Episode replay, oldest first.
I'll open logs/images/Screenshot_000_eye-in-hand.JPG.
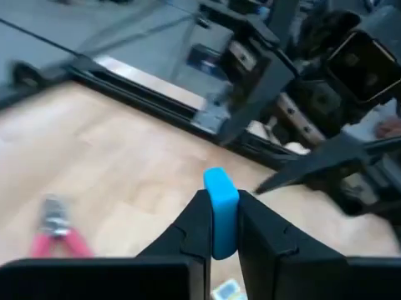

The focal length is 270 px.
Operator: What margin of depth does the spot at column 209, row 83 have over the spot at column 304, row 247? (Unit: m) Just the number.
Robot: 2.93
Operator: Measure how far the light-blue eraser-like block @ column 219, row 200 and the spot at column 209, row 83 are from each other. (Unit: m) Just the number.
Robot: 2.99
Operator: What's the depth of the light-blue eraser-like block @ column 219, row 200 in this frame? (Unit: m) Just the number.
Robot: 0.09
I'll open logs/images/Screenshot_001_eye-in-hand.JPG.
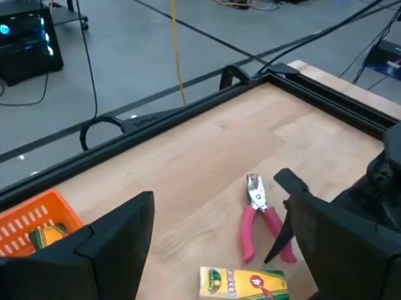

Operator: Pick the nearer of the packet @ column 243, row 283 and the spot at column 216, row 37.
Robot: packet @ column 243, row 283
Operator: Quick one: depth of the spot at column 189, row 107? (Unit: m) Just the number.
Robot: 0.52
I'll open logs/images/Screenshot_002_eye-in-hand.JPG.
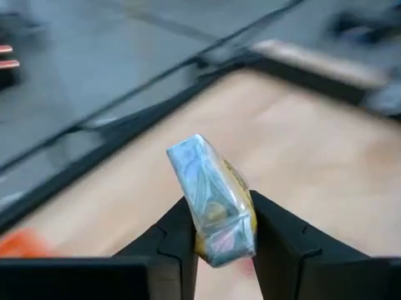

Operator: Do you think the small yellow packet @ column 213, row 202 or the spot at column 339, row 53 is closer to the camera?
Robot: small yellow packet @ column 213, row 202
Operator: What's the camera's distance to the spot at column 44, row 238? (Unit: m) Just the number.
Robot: 0.32
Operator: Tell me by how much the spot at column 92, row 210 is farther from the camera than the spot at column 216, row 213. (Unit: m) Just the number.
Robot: 0.27
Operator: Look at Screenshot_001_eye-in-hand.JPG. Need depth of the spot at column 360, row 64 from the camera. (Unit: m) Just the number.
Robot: 2.87
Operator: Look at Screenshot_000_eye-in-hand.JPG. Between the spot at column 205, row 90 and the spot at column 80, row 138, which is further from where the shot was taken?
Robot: spot at column 205, row 90
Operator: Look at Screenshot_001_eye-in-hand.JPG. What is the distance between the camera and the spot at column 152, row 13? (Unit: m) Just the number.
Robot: 3.50
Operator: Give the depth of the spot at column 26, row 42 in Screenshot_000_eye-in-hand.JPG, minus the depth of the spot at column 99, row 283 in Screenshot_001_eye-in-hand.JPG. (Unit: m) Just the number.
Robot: 2.42
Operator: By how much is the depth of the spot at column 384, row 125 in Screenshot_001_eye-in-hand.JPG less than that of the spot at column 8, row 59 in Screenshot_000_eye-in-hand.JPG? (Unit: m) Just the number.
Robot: 1.63
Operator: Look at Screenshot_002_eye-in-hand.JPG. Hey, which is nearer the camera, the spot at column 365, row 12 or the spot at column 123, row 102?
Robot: spot at column 123, row 102
